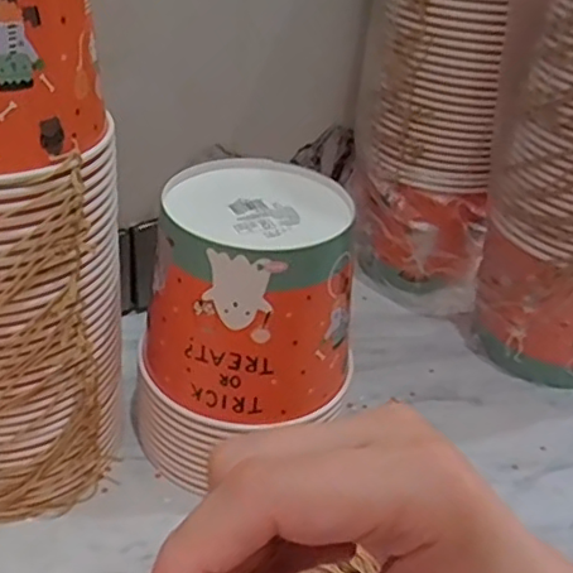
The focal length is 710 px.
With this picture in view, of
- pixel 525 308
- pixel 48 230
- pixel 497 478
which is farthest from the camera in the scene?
pixel 525 308

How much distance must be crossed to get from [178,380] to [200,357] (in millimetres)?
32

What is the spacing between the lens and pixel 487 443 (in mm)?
605

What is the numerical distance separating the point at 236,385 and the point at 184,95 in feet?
1.09

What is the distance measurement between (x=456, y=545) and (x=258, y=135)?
1.890ft

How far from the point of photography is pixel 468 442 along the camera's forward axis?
606 millimetres

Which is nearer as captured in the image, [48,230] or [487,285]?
[48,230]

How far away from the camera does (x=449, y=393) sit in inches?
25.82

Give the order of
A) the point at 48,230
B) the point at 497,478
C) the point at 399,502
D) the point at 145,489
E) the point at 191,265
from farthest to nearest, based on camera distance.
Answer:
the point at 497,478
the point at 145,489
the point at 191,265
the point at 48,230
the point at 399,502

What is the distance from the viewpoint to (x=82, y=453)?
48.8 cm

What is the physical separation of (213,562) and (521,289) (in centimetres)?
52.3

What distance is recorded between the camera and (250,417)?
0.48m

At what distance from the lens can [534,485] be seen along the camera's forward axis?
1.882 feet

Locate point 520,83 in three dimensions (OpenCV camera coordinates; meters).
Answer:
(0.189, -0.165, 0.593)

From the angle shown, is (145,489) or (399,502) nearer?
(399,502)

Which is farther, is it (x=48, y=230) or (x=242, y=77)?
(x=242, y=77)

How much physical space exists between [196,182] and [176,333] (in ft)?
0.34

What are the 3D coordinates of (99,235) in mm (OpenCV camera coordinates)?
(-118, -32, 437)

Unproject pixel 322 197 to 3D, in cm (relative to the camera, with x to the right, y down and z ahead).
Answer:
(2.5, -6.2, 50.0)

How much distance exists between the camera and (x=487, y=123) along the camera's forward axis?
2.126 ft

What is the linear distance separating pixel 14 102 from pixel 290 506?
267mm

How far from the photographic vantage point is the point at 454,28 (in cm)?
62.2

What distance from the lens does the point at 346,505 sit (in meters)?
0.17
